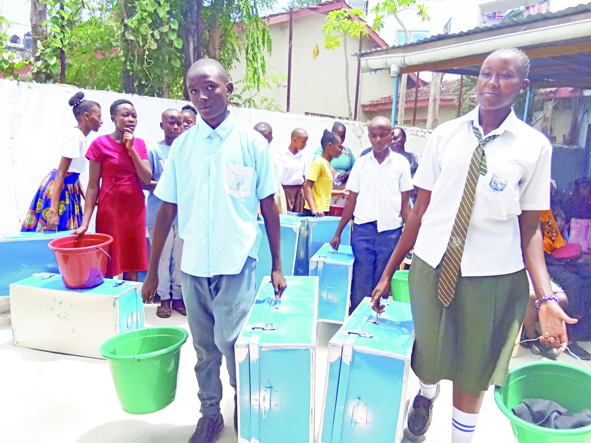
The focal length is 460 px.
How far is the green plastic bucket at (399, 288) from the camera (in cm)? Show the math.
Endpoints: (399, 270), (400, 302)
Physical span ≈ 26.0 cm
Apparent span = √((400 - 399)² + (302 - 270)²) = 32 px
Depth = focal length · physical span / apparent span = 460 · 26.0 / 32 = 373.8 cm
